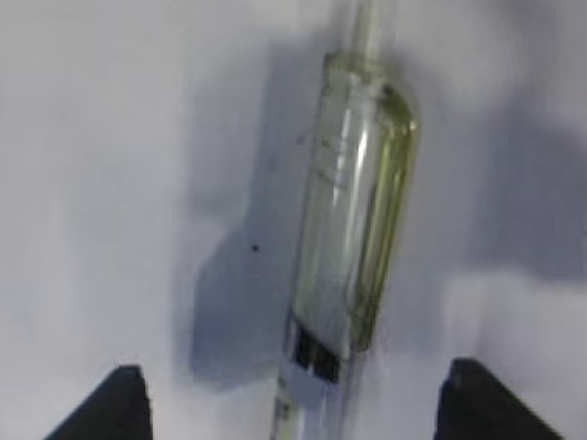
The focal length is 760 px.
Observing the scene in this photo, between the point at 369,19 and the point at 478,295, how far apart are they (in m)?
0.05

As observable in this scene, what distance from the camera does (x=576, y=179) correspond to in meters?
0.12

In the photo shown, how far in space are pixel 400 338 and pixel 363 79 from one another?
0.152 feet

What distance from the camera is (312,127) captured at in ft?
0.41

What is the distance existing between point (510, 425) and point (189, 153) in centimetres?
6.7

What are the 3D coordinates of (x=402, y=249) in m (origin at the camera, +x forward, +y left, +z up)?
(0.129, -0.019, -0.005)

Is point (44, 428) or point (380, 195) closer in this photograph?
point (380, 195)

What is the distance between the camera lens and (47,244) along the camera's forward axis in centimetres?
13.4

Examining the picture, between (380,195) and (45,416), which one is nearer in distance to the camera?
(380,195)

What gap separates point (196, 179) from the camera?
129 mm

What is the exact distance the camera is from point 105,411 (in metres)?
0.10

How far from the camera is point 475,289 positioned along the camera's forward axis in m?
0.13

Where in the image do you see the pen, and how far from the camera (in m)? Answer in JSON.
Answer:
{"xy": [329, 331], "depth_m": 0.123}

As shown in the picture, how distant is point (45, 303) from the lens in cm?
13.7

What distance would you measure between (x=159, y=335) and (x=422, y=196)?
53 mm

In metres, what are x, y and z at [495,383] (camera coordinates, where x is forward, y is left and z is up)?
(0.106, -0.028, -0.023)

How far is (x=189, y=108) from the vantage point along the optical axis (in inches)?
4.98
